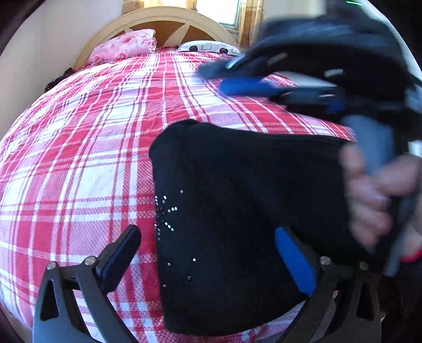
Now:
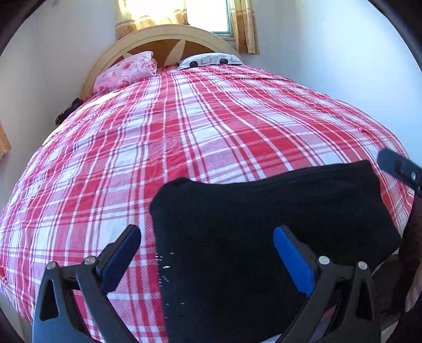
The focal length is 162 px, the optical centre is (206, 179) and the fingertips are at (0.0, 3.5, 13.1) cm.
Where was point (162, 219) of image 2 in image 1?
[165, 156]
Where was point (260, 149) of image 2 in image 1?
[265, 117]
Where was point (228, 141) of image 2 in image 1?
[233, 107]
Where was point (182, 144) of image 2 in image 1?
[184, 105]
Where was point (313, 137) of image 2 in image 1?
[312, 119]
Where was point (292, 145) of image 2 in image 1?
[295, 121]
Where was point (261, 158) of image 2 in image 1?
[267, 124]
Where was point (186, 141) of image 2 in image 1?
[188, 103]
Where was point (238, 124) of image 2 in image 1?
[241, 97]
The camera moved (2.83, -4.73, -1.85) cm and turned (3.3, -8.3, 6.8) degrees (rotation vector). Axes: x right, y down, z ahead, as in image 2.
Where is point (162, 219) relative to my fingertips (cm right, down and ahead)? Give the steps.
Match in image 1: (165, 156)
Lens distortion: small
Without the rotation = (165, 156) rotated by (-3.3, 8.3, -6.8) degrees = (188, 169)
Disparity in y = 169 - 219 = -50 px
Pixels from centre = 169 - 179 = -10 px
Depth = (focal length * move down - pixels from centre * move ahead) / disparity = (162 * (-4.73) - (-10) * (-1.85)) / (-50) = (-766.26 - 18.5) / (-50) = -784.76 / (-50) = 15.7 cm
Right of the camera ~ -4.5 cm
Down from the camera ~ 4.0 cm
From the fingertips = (right, down, depth) - fingertips = (-4.5, 4.0, 15.7) - (0.0, 3.5, 13.1) = (-4.5, 0.5, 2.6) cm
Between the fingers? no
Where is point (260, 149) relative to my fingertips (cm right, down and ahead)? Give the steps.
Match in image 1: (265, 117)
Lens distortion: too large to triangulate
Estimated depth ~ 22.6 cm
Right of the camera ~ 8.0 cm
Down from the camera ~ -4.5 cm
From the fingertips = (right, down, depth) - fingertips = (8.0, -4.5, 22.6) - (0.0, 3.5, 13.1) = (8.0, -8.0, 9.5) cm
Between the fingers? no
